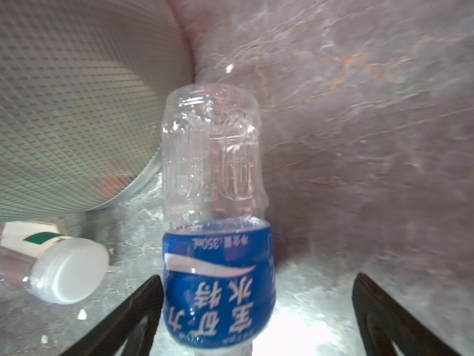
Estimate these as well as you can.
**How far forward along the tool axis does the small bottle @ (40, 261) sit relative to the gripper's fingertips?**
3.8 cm

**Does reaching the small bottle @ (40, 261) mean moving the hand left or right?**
Left

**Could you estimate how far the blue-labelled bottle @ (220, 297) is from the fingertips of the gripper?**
1.6 cm

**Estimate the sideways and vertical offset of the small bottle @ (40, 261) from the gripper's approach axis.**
14.7 cm left, 2.6 cm down

